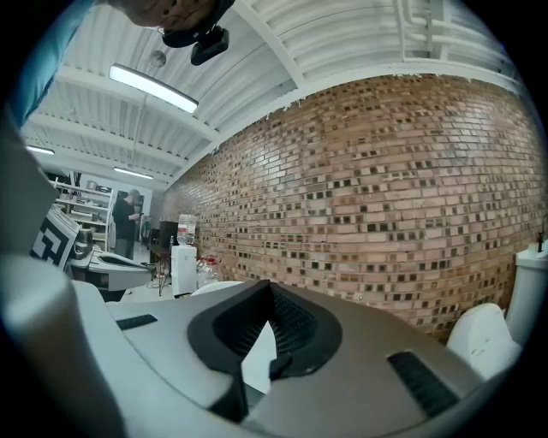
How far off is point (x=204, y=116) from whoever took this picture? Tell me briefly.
Somewhere near 1.70 m.

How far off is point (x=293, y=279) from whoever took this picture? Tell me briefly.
Somewhere near 0.91 m.

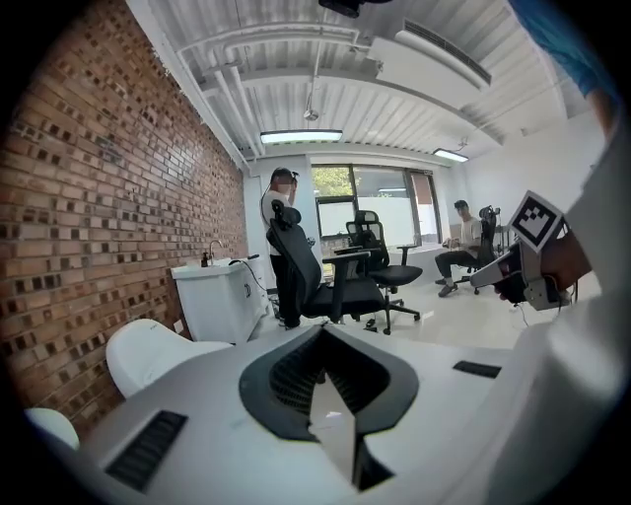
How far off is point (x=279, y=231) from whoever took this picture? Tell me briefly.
Somewhere near 0.91 m.

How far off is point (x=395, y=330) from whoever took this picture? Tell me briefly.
Somewhere near 1.20 m.

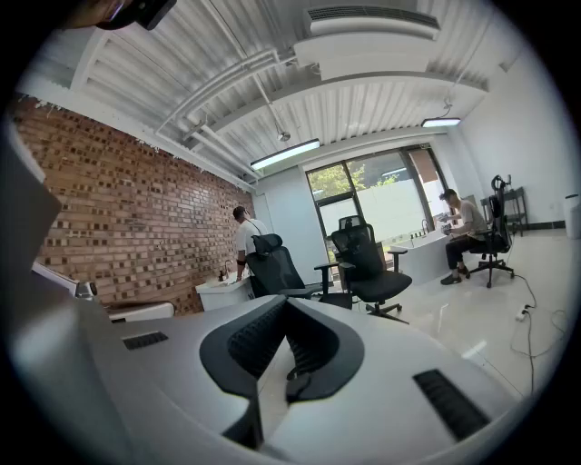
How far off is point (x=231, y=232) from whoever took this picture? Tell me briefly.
Somewhere near 2.26 m.

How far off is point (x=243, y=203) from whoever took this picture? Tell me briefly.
Somewhere near 2.86 m.

